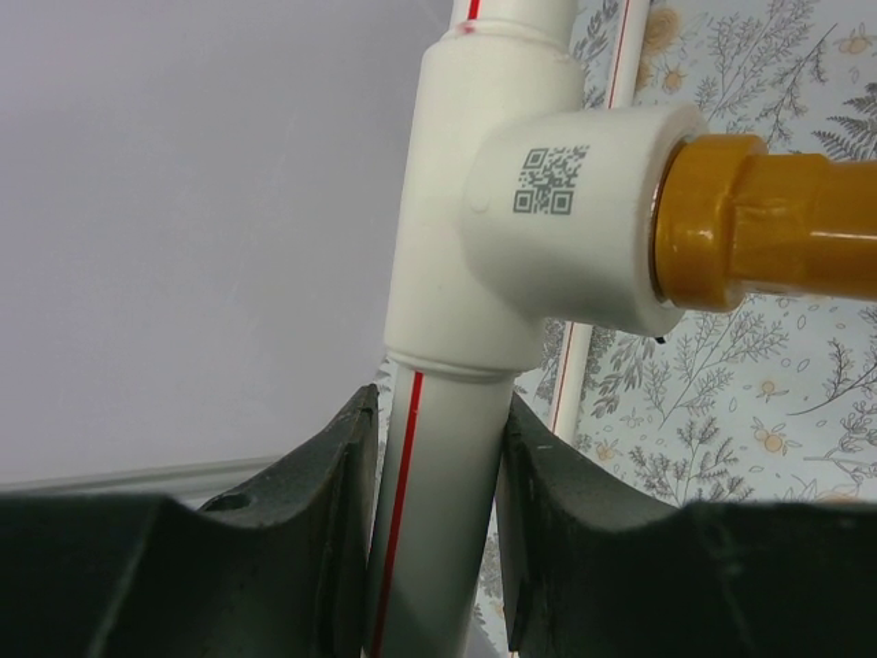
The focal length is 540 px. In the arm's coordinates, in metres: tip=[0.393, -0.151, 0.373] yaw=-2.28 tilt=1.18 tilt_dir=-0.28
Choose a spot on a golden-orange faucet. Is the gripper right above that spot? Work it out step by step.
Golden-orange faucet: pixel (781, 226)
Where the gripper would land: (783, 400)
Error right in the picture ~ 0.090 m
Error up in the picture ~ 0.024 m
Picture right, in the arm's axes = (cos(yaw), sin(yaw)) = (cos(-2.28), sin(-2.28)) = (-0.651, -0.759)
Picture up, in the arm's axes = (-sin(yaw), cos(yaw)) = (0.759, -0.651)
Move = error right * picture right + error up * picture up = 0.090 * (-0.651, -0.759) + 0.024 * (0.759, -0.651) = (-0.040, -0.084) m
Target = tip + move = (0.393, -0.151) + (-0.040, -0.084) = (0.353, -0.235) m
Length of the move = sqrt((-0.040)**2 + (-0.084)**2) = 0.093 m
Lined up (within 0.02 m)? 0.093 >= 0.02, so no
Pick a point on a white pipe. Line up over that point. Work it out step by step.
White pipe: pixel (432, 521)
Where the gripper would land: (783, 400)
Error right in the picture ~ 0.023 m (measured in the arm's xy plane; from this camera angle, the point appears left of the landing spot)
Error up in the picture ~ -0.025 m
Picture right, in the arm's axes = (cos(yaw), sin(yaw)) = (cos(-2.28), sin(-2.28)) = (-0.651, -0.759)
Picture up, in the arm's axes = (-sin(yaw), cos(yaw)) = (0.759, -0.651)
Move = error right * picture right + error up * picture up = 0.023 * (-0.651, -0.759) + (-0.025) * (0.759, -0.651) = (-0.034, -0.001) m
Target = tip + move = (0.393, -0.151) + (-0.034, -0.001) = (0.359, -0.152) m
Length of the move = sqrt((-0.034)**2 + (-0.001)**2) = 0.034 m
Lined up to begin with (within 0.02 m)? 0.034 >= 0.02, so no
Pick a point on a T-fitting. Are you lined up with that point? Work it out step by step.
T-fitting: pixel (548, 206)
Where the gripper would land: (783, 400)
Error right in the picture ~ 0.059 m (measured in the arm's xy plane; from this camera angle, the point appears left of the landing spot)
Error up in the picture ~ 0.032 m
Picture right, in the arm's axes = (cos(yaw), sin(yaw)) = (cos(-2.28), sin(-2.28)) = (-0.651, -0.759)
Picture up, in the arm's axes = (-sin(yaw), cos(yaw)) = (0.759, -0.651)
Move = error right * picture right + error up * picture up = 0.059 * (-0.651, -0.759) + 0.032 * (0.759, -0.651) = (-0.014, -0.066) m
Target = tip + move = (0.393, -0.151) + (-0.014, -0.066) = (0.379, -0.217) m
Length of the move = sqrt((-0.014)**2 + (-0.066)**2) = 0.067 m
Lined up (within 0.02 m)? 0.067 >= 0.02, so no
